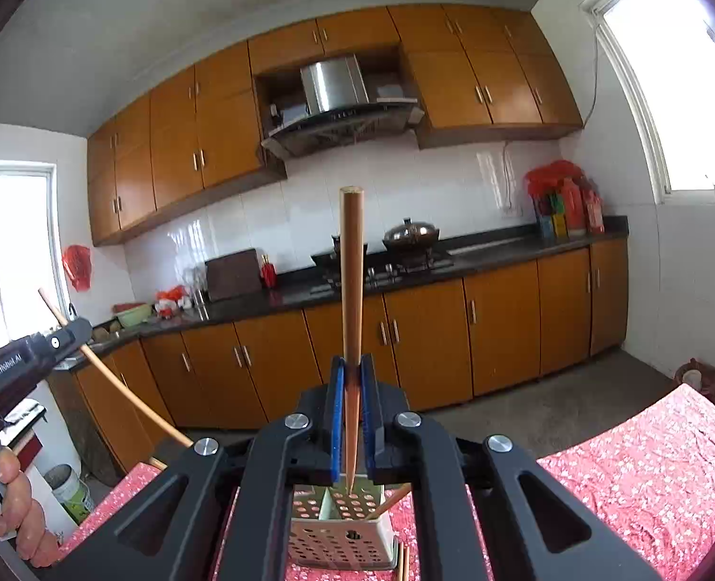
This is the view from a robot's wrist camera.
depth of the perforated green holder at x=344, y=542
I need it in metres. The perforated green holder at x=344, y=542 sits about 0.22m away.
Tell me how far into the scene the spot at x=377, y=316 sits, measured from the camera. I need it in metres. Roughly 1.38m.
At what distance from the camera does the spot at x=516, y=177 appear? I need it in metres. It's 1.75m away.
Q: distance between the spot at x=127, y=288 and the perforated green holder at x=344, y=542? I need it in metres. Looks like 2.72m.
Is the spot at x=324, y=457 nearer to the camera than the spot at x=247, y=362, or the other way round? Closer: the spot at x=324, y=457
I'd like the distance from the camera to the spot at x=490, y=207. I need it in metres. The camera is 1.80m from the spot at x=490, y=207.
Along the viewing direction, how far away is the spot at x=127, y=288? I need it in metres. 2.02m, roughly.
